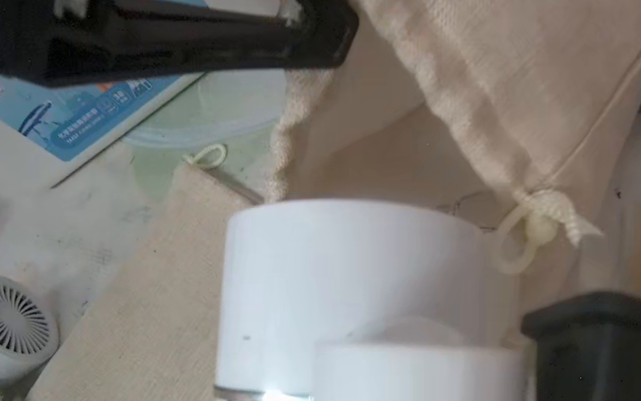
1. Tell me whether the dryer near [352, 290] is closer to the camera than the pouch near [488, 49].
yes
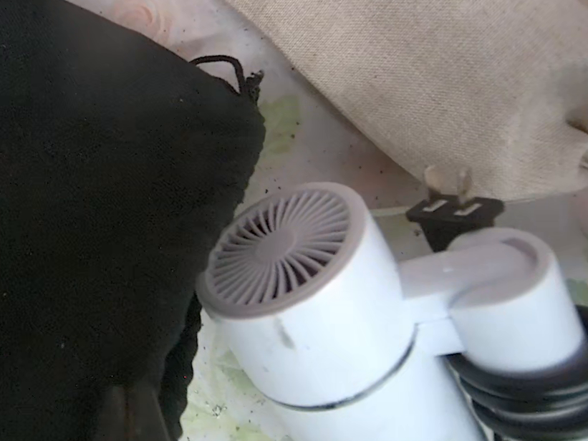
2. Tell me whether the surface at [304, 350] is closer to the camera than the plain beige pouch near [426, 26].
yes
